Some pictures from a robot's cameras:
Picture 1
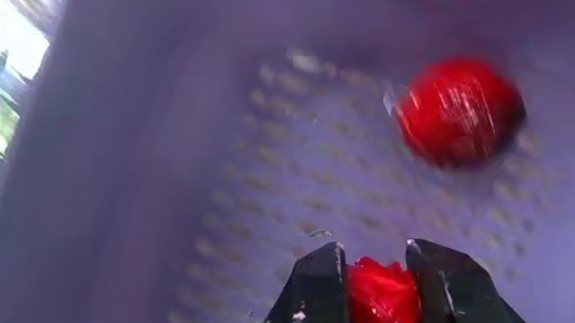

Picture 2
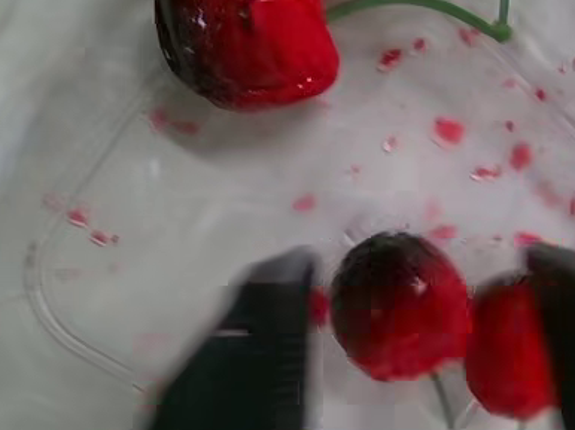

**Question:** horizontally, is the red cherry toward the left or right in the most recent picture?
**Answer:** right

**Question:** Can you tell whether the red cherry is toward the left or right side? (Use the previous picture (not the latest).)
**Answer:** right

